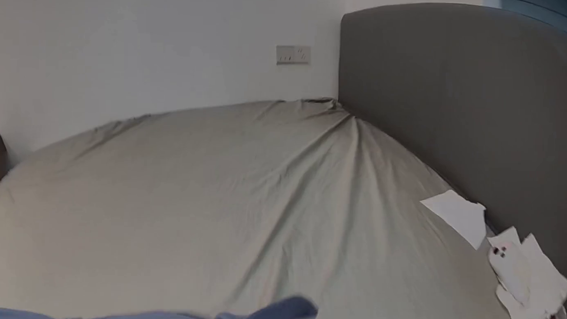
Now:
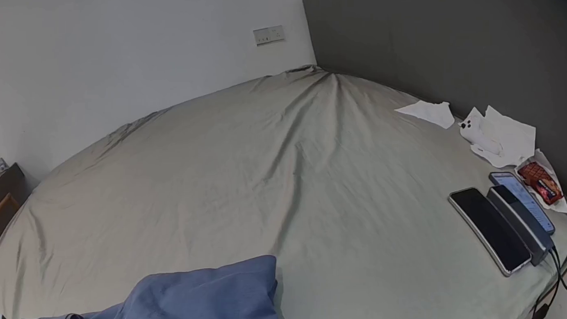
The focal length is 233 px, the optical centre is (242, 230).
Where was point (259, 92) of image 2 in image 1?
[264, 123]
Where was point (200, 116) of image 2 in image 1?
[189, 141]
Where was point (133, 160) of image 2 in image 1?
[98, 185]
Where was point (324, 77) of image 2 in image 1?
[344, 121]
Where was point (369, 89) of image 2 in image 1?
[394, 155]
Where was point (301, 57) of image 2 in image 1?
[323, 87]
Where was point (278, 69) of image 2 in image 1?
[294, 96]
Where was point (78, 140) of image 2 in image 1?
[64, 126]
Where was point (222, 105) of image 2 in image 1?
[217, 131]
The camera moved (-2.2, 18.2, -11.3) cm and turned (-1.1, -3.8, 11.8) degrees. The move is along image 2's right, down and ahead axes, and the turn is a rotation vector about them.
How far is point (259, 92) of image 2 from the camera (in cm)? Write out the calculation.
Match in image 1: (264, 123)
Lens distortion: too large to triangulate
Depth ≈ 92.2 cm
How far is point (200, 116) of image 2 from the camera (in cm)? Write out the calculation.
Match in image 1: (189, 141)
Lens distortion: too large to triangulate
Depth ≈ 86.0 cm
